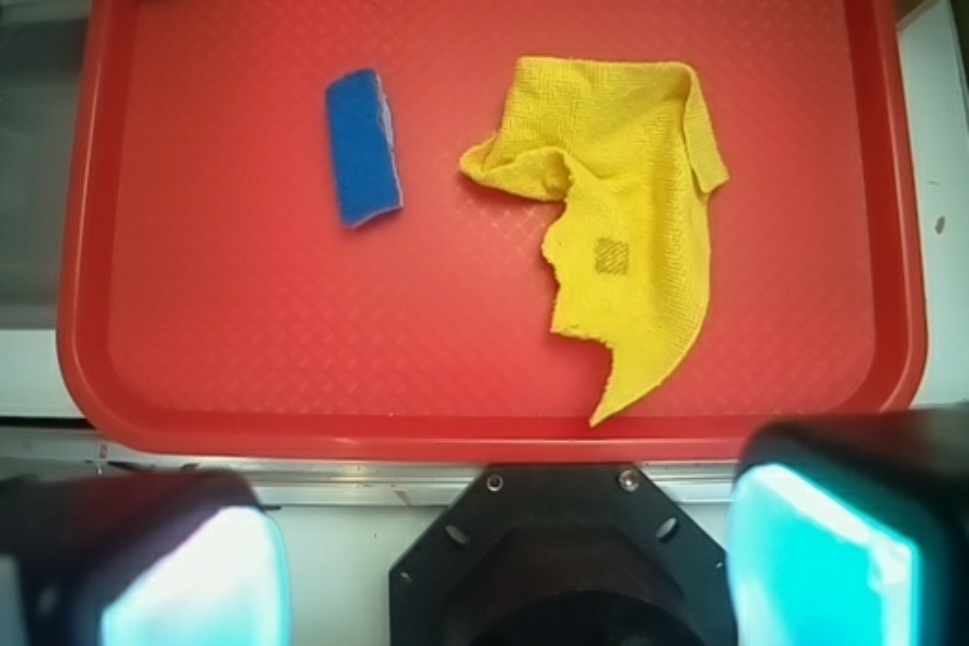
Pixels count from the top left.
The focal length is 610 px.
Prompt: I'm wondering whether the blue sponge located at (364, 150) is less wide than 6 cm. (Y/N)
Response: Y.

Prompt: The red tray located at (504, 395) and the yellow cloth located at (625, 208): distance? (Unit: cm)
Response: About 10.3 cm apart.

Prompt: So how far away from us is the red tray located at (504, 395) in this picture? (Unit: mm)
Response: Its depth is about 284 mm.

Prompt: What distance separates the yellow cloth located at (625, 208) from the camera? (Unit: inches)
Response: Somewhere near 11.1 in.

